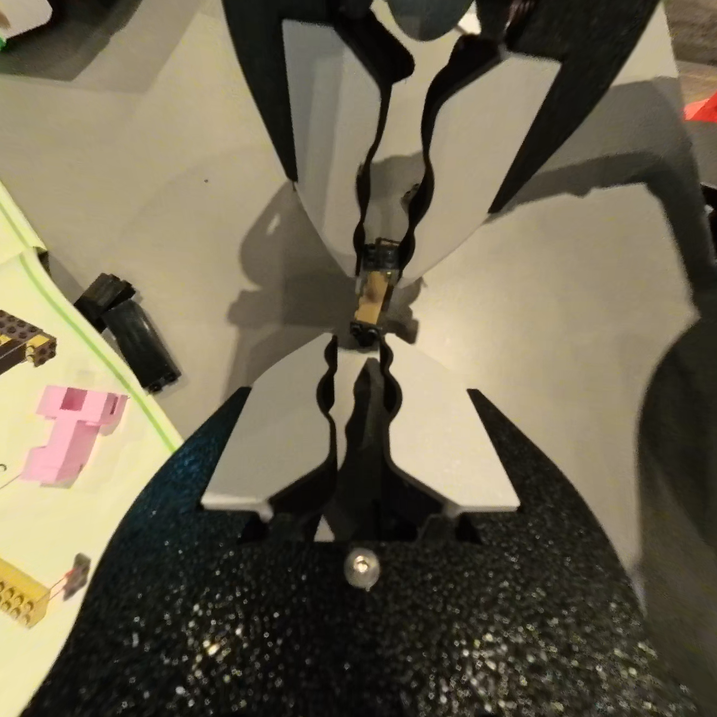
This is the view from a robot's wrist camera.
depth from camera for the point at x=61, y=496 It's roughly 133 millimetres from the lens.
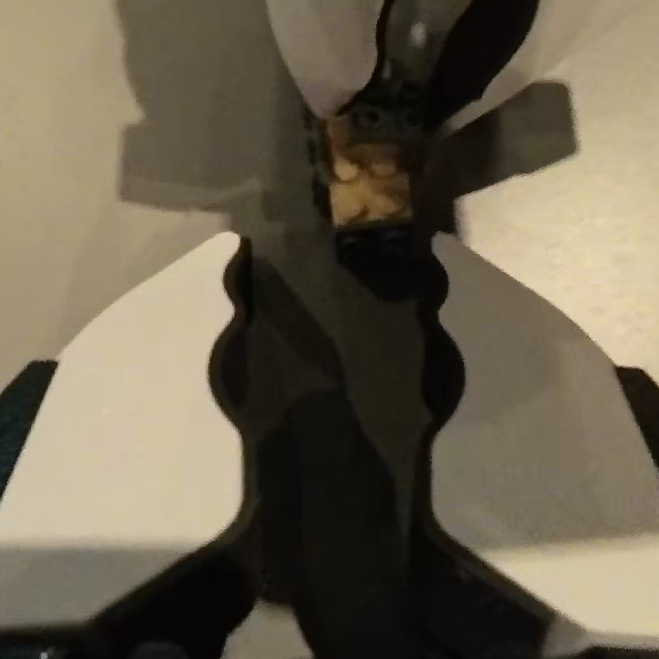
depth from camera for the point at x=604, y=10 It's roughly 106 millimetres from the lens.
